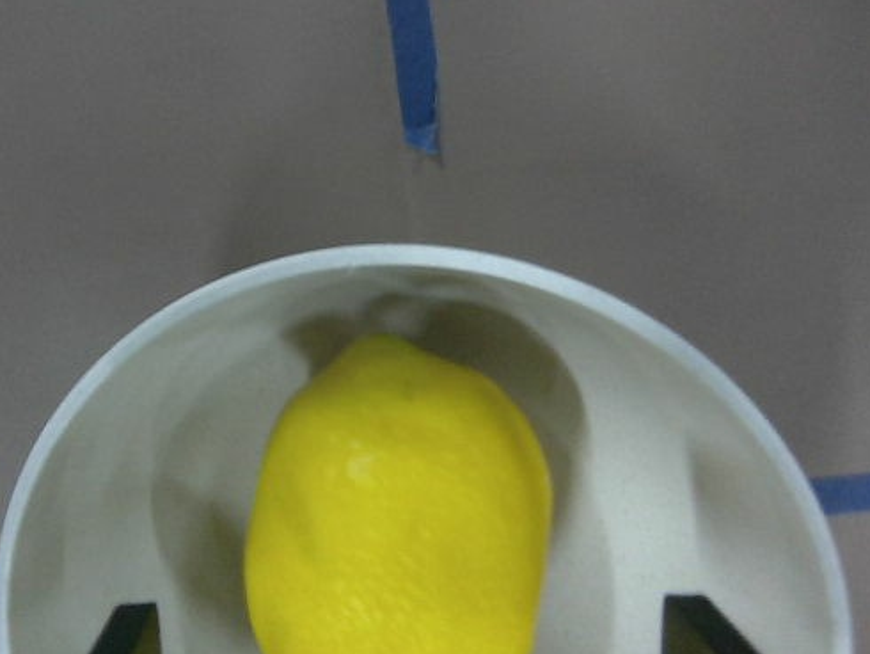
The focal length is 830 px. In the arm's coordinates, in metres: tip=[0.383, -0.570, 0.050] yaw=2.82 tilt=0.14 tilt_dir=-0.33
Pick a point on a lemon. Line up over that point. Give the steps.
Lemon: at (396, 544)
Where the gripper would land: (405, 617)
Error right in the picture ≈ -0.001 m
Error up in the picture ≈ 0.018 m
Picture right, in the arm's axes = (cos(yaw), sin(yaw)) = (cos(2.82), sin(2.82)) = (-0.949, 0.316)
Picture up, in the arm's axes = (-sin(yaw), cos(yaw)) = (-0.316, -0.949)
Move = error right × picture right + error up × picture up = -0.001 × (-0.949, 0.316) + 0.018 × (-0.316, -0.949) = (-0.005, -0.017) m
New position = tip + move = (0.383, -0.570) + (-0.005, -0.017) = (0.378, -0.587) m
Distance to move = √((-0.005)² + (-0.017)²) = 0.018 m
Lined up already (within 0.02 m)? 0.018 < 0.02, so yes
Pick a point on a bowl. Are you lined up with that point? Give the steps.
Bowl: at (130, 411)
Where the gripper would land: (405, 617)
Error right in the picture ≈ -0.053 m
Error up in the picture ≈ 0.040 m
Picture right, in the arm's axes = (cos(yaw), sin(yaw)) = (cos(2.82), sin(2.82)) = (-0.949, 0.316)
Picture up, in the arm's axes = (-sin(yaw), cos(yaw)) = (-0.316, -0.949)
Move = error right × picture right + error up × picture up = -0.053 × (-0.949, 0.316) + 0.040 × (-0.316, -0.949) = (0.038, -0.055) m
New position = tip + move = (0.383, -0.570) + (0.038, -0.055) = (0.421, -0.625) m
Distance to move = √(0.038² + (-0.055)²) = 0.067 m
Lined up (within 0.02 m)? 0.067 ≥ 0.02, so no
